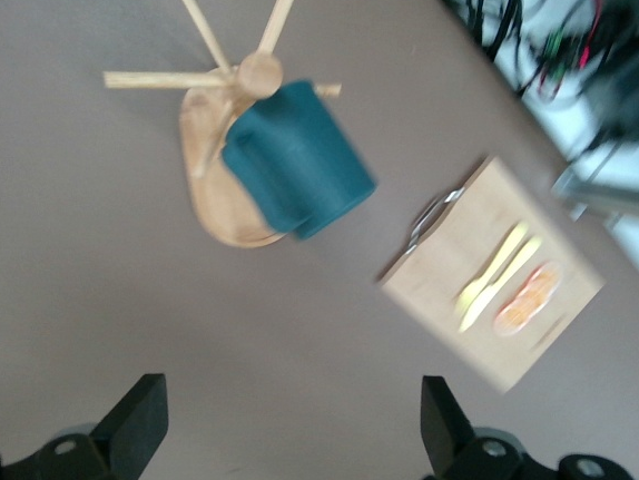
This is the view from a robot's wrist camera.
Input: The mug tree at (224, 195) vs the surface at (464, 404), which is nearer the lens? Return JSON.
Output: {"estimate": "mug tree at (224, 195)"}
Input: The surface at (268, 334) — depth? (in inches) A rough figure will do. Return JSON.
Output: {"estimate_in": 24}
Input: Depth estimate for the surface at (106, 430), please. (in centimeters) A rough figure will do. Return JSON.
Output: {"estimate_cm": 12}
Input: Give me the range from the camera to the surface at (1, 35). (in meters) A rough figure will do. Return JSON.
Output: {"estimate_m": 0.44}
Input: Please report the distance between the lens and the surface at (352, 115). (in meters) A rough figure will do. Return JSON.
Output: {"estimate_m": 0.55}
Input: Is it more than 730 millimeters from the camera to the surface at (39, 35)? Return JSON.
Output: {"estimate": false}
